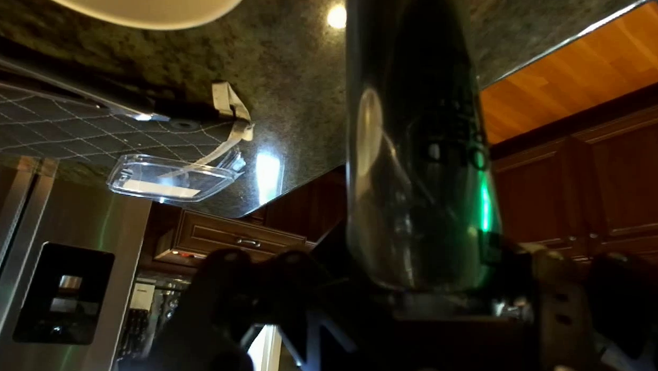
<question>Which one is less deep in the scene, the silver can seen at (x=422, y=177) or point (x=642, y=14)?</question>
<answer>the silver can seen at (x=422, y=177)</answer>
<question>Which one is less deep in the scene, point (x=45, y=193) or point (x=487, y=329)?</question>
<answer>point (x=487, y=329)</answer>
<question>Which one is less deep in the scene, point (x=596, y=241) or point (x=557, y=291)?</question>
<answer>point (x=557, y=291)</answer>
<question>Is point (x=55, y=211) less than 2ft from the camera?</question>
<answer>nope</answer>
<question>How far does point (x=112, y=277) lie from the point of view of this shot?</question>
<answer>4.5ft</answer>
